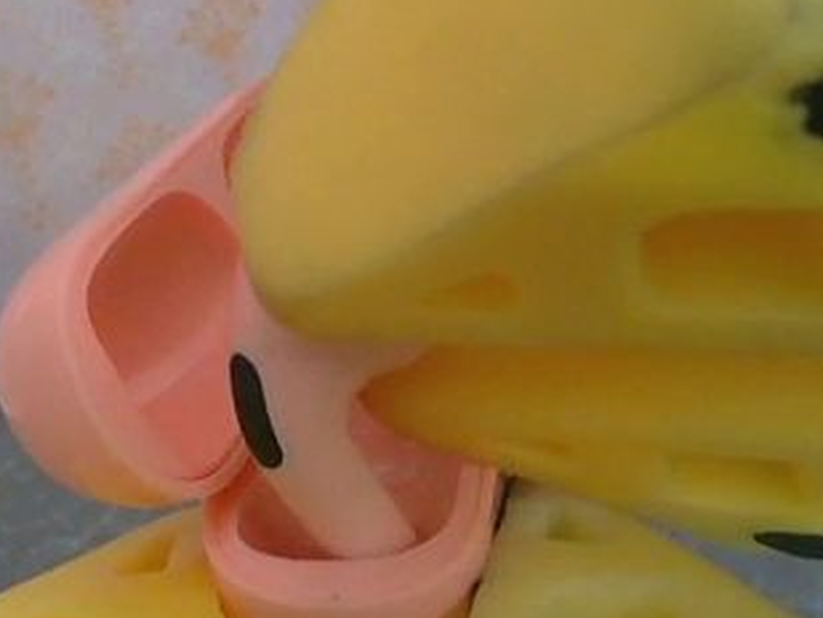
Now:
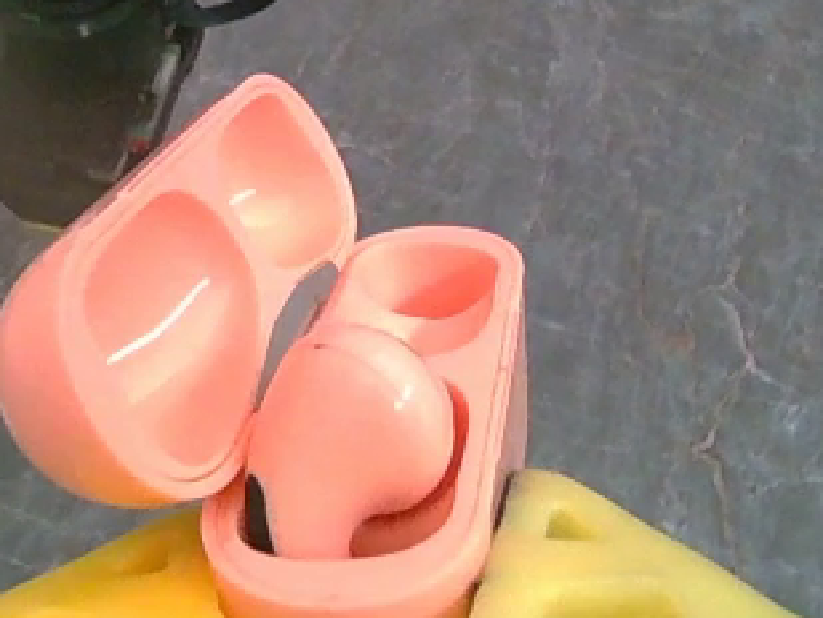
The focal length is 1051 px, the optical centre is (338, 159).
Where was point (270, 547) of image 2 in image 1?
moved
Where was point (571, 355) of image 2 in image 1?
out of view
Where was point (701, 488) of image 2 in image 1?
out of view
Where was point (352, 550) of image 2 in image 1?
moved
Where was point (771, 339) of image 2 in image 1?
out of view
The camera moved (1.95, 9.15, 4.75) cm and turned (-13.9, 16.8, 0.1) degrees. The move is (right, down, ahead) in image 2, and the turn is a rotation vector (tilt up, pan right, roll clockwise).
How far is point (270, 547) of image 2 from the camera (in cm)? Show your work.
Match in image 1: it moved, so can't triangulate
Depth by eye ~ 7.5 cm
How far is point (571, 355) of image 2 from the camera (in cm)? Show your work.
Match in image 1: out of view, so can't triangulate
Depth by eye ~ 40.0 cm
